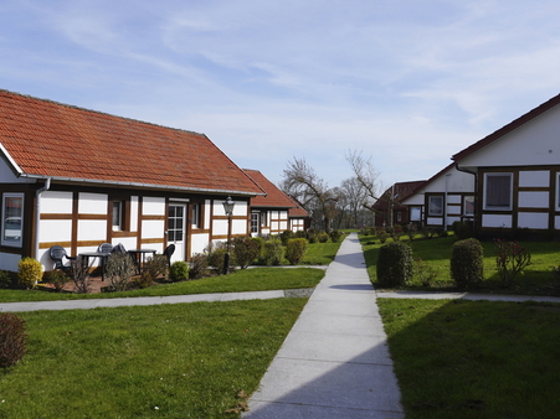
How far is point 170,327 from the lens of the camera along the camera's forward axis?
7.16m

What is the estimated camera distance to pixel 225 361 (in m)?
5.68

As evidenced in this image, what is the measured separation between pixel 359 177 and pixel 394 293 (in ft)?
112

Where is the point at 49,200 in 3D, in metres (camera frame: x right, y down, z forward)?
(-6.12, -0.25, 12.42)

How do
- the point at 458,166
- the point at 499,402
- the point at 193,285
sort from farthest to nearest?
the point at 458,166, the point at 193,285, the point at 499,402

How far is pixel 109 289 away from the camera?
37.7 feet

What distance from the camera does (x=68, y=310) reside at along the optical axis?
29.7 feet

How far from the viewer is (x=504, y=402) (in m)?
4.38

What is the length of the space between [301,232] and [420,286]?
23.7 m

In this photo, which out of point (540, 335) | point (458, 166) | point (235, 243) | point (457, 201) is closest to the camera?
point (540, 335)

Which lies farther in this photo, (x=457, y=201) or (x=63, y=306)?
(x=457, y=201)

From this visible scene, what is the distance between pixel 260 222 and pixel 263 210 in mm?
912

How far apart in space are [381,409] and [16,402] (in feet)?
11.6

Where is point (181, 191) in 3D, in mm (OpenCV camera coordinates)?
(-3404, -624, 16254)

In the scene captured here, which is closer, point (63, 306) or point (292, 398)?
point (292, 398)

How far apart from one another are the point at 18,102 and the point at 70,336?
10.5m

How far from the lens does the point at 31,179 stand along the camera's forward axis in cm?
1197

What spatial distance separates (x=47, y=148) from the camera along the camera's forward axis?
13.2 meters

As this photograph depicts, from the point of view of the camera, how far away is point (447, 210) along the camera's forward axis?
32517mm

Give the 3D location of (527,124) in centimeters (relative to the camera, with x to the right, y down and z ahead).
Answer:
(928, -319, 1758)

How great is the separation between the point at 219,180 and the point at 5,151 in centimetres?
799

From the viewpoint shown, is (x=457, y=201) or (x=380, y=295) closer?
(x=380, y=295)

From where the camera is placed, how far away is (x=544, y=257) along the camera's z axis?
1351cm
